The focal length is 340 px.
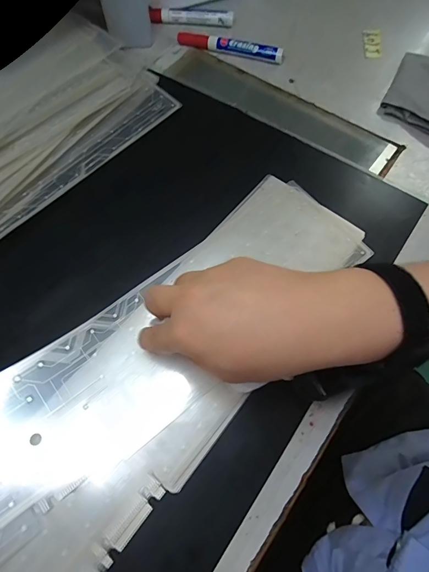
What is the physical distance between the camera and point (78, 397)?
0.27 m

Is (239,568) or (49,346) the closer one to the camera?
(239,568)

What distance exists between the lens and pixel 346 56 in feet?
1.47

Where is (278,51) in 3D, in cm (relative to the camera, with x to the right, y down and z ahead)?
(8.1, -29.8, 43.3)

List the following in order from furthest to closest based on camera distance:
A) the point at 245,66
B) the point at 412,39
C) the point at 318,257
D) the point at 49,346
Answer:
the point at 412,39 > the point at 245,66 > the point at 318,257 > the point at 49,346

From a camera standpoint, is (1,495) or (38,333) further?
(38,333)

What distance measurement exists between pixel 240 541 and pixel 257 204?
0.28 meters

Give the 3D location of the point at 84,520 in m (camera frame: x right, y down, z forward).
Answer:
(-0.091, 0.164, 0.238)

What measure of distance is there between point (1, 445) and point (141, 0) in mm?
519

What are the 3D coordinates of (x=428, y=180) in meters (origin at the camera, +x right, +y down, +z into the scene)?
(0.229, -0.113, 0.365)

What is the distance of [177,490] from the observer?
245mm

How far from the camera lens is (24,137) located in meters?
0.33

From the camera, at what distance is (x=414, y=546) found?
0.896 feet

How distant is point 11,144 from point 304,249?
0.974 ft

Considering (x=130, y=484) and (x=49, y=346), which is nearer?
(x=130, y=484)

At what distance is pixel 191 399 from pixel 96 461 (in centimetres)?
8.2

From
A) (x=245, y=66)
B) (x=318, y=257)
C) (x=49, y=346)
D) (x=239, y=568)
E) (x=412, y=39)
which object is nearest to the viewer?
(x=239, y=568)

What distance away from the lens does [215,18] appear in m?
0.47

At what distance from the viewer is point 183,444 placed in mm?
253

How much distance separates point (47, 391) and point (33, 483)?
63mm

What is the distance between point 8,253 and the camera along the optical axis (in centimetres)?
31.1

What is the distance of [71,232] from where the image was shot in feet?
1.08

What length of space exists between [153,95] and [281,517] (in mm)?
429
